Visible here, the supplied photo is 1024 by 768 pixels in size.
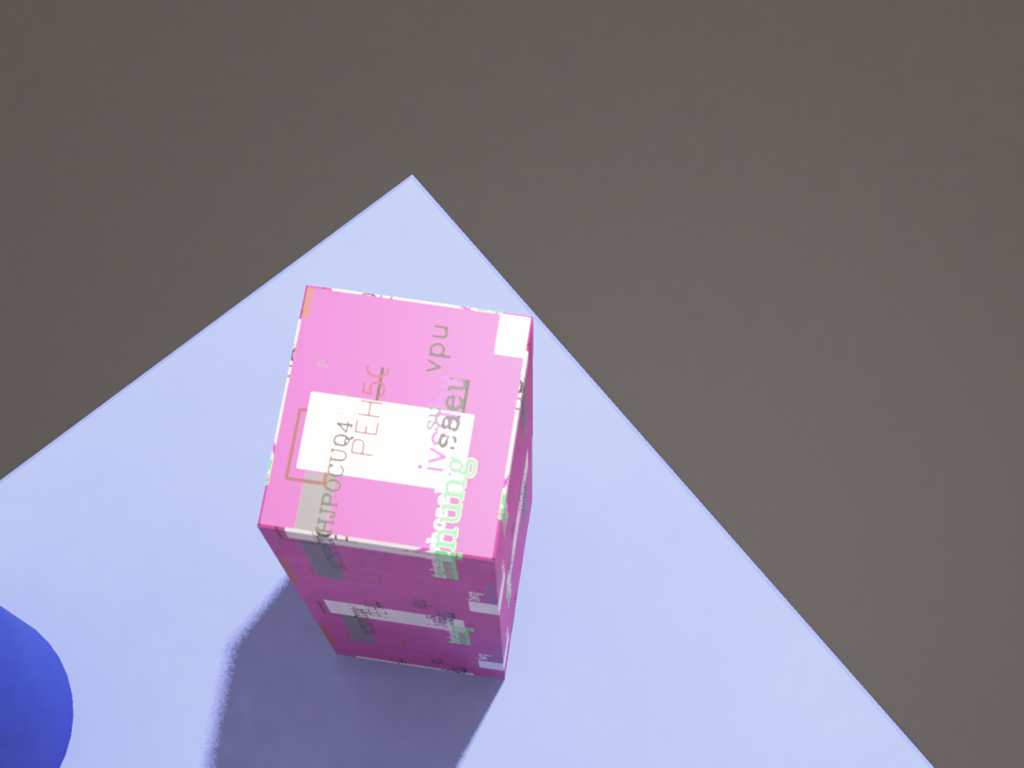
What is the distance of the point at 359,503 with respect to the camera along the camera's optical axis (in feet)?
1.651

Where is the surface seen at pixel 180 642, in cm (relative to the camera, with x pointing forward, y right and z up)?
(71.2, -13.3, -10.3)

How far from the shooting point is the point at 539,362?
2.451 ft

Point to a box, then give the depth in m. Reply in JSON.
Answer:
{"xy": [405, 477], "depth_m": 0.506}

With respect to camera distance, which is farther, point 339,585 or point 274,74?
point 274,74

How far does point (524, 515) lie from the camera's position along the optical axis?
2.189 feet

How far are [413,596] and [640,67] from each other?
1090mm

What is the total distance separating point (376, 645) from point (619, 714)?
4.05 inches

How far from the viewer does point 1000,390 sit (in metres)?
1.492

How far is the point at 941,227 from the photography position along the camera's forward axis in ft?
5.045

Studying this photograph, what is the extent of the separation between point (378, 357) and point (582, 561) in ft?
0.750

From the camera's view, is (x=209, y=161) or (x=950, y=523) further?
(x=209, y=161)

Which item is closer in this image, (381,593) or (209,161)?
(381,593)

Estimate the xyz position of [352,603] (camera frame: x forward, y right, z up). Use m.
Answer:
(0.595, -0.053, -0.073)

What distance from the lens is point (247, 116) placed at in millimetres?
1577

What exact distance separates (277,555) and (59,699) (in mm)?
192

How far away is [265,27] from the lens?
160.4 centimetres

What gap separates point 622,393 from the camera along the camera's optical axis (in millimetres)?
1494
